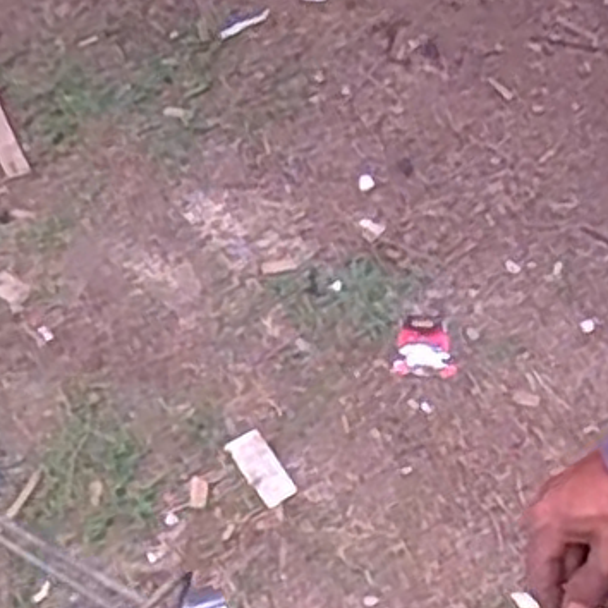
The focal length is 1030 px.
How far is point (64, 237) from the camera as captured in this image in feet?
5.73

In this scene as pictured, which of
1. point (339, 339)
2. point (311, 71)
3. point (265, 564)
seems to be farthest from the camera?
point (311, 71)

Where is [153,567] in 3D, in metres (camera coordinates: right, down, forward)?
(-0.198, 0.351, 1.390)

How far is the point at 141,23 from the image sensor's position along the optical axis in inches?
83.29

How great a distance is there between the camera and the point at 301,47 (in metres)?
2.06

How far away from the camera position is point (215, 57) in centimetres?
203.2

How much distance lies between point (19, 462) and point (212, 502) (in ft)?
0.88

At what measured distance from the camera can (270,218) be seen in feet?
5.78

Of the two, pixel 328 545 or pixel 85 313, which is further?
pixel 85 313

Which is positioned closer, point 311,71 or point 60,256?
point 60,256

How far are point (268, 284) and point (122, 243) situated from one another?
254 millimetres

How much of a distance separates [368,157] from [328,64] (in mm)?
263

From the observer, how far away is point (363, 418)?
1.50m

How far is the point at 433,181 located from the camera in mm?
1831

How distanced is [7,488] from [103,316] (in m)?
0.31

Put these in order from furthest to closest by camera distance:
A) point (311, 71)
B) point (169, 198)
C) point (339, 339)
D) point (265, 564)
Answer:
point (311, 71)
point (169, 198)
point (339, 339)
point (265, 564)

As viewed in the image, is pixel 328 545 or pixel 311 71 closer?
pixel 328 545

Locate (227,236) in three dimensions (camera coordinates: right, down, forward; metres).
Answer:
(-0.123, -0.110, 1.733)

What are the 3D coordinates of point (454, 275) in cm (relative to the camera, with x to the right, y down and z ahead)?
(24.7, -4.6, 168.5)

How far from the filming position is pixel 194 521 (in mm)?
1421

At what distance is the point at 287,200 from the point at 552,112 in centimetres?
54.8

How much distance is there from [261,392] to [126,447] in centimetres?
20.6

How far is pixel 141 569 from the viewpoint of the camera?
54.71 inches
